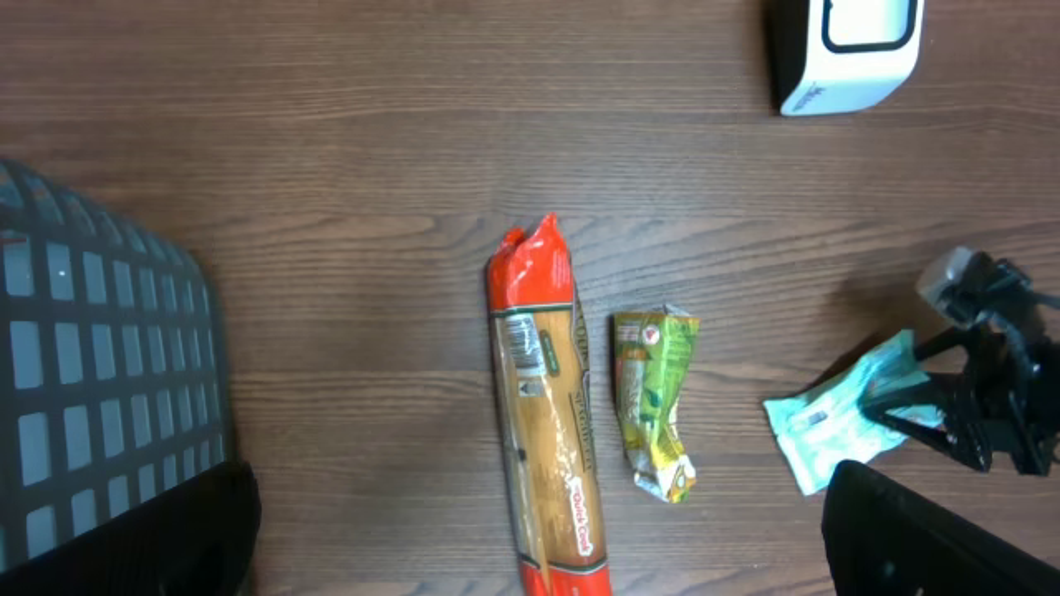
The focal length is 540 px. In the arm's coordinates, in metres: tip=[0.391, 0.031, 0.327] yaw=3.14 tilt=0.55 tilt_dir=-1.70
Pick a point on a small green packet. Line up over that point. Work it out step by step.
Small green packet: pixel (656, 333)
Going straight down, the gripper lands at: (499, 382)
Gap right in the picture ≈ 0.108 m
Gap up in the picture ≈ 0.036 m
Picture right, in the arm's axes = (cos(yaw), sin(yaw)) = (cos(3.14), sin(3.14)) = (-1.000, 0.002)
Picture up, in the arm's axes = (-sin(yaw), cos(yaw)) = (-0.002, -1.000)
Move = gap right · picture right + gap up · picture up = 0.108 · (-1.000, 0.002) + 0.036 · (-0.002, -1.000) = (-0.108, -0.036) m
Target = tip + move = (0.391, 0.031) + (-0.108, -0.036) = (0.283, -0.005) m
Distance to move = √((-0.108)² + (-0.036)²) = 0.114 m
Lined up before the move (within 0.02 m)? 0.114 ≥ 0.02, so no
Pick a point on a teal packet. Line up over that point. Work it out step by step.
Teal packet: pixel (822, 429)
Going straight down, the gripper lands at: (499, 382)
Gap right in the picture ≈ 0.253 m
Gap up in the picture ≈ -0.037 m
Picture right, in the arm's axes = (cos(yaw), sin(yaw)) = (cos(3.14), sin(3.14)) = (-1.000, 0.002)
Picture up, in the arm's axes = (-sin(yaw), cos(yaw)) = (-0.002, -1.000)
Move = gap right · picture right + gap up · picture up = 0.253 · (-1.000, 0.002) + (-0.037) · (-0.002, -1.000) = (-0.253, 0.038) m
Target = tip + move = (0.391, 0.031) + (-0.253, 0.038) = (0.138, 0.069) m
Distance to move = √((-0.253)² + 0.038²) = 0.256 m
Lined up before the move (within 0.02 m)? 0.256 ≥ 0.02, so no
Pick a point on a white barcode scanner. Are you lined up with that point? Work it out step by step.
White barcode scanner: pixel (845, 40)
Going straight down, the gripper lands at: (499, 382)
Gap right in the picture ≈ 0.251 m
Gap up in the picture ≈ 0.254 m
Picture right, in the arm's axes = (cos(yaw), sin(yaw)) = (cos(3.14), sin(3.14)) = (-1.000, 0.002)
Picture up, in the arm's axes = (-sin(yaw), cos(yaw)) = (-0.002, -1.000)
Move = gap right · picture right + gap up · picture up = 0.251 · (-1.000, 0.002) + 0.254 · (-0.002, -1.000) = (-0.252, -0.253) m
Target = tip + move = (0.391, 0.031) + (-0.252, -0.253) = (0.139, -0.222) m
Distance to move = √((-0.252)² + (-0.253)²) = 0.357 m
Lined up (within 0.02 m)? 0.357 ≥ 0.02, so no
